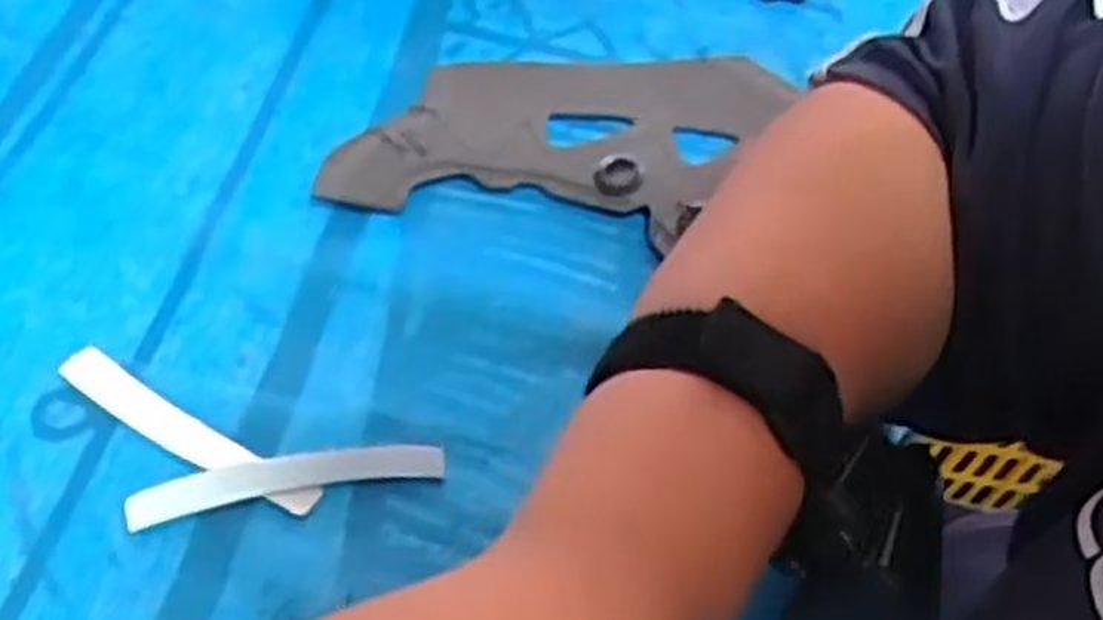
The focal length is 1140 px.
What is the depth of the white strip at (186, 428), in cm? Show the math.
Edges: (66, 359), (309, 511)
Physical span ≈ 9.4 cm
Apparent span = √((309 − 66)² + (511 − 359)²) = 287 px
Depth = focal length × physical span / apparent span = 1140 × 9.4 / 287 = 37.3 cm
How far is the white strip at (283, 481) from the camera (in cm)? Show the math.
Edges: (124, 509), (443, 453)
Physical span ≈ 10.4 cm
Apparent span = √((443 − 124)² + (509 − 453)²) = 324 px
Depth = focal length × physical span / apparent span = 1140 × 10.4 / 324 = 36.6 cm
